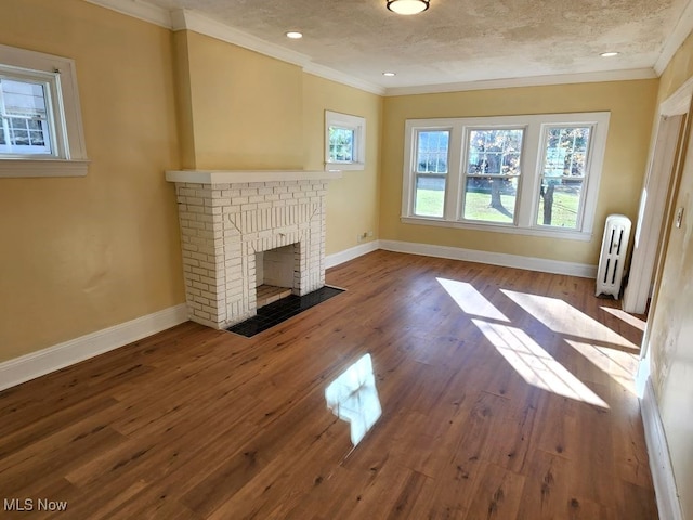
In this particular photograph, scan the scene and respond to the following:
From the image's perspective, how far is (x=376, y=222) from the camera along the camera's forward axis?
22.2 feet

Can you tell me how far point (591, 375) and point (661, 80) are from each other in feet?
11.7

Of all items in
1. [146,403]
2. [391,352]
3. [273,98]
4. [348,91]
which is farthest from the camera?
[348,91]

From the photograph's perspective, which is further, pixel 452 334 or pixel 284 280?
pixel 284 280

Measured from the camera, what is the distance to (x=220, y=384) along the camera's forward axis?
8.98ft

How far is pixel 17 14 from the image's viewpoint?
243 cm

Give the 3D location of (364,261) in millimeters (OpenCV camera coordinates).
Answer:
(268, 24, 6066)

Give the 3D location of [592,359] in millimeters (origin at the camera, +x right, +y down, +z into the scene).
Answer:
(1921, 773, 3152)

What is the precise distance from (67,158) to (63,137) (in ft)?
0.47

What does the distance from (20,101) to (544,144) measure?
18.0 feet

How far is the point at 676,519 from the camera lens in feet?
5.13

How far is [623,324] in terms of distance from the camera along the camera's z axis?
3.83 metres

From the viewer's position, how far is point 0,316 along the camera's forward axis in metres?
2.56

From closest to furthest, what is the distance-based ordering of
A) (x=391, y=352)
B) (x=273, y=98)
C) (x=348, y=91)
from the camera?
(x=391, y=352) < (x=273, y=98) < (x=348, y=91)

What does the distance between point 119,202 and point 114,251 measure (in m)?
0.39

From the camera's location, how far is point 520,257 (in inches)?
228

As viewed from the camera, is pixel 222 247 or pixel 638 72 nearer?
pixel 222 247

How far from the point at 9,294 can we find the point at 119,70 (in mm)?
1721

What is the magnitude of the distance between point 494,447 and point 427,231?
455 cm

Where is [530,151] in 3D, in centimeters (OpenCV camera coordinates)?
(245, -145, 540)

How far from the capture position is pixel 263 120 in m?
4.07

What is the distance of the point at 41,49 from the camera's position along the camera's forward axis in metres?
2.55

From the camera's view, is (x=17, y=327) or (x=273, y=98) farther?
(x=273, y=98)
